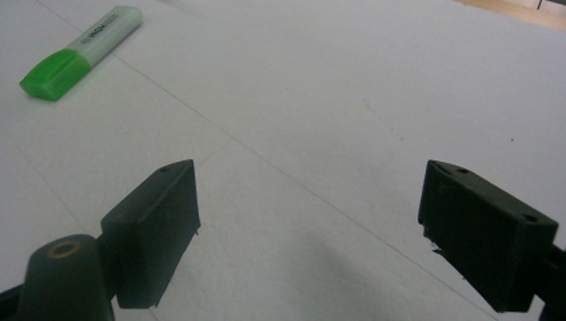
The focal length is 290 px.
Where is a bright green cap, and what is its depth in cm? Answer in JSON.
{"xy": [54, 76], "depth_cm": 20.1}
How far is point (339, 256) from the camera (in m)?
0.142
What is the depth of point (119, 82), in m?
0.219
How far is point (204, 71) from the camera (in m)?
0.229
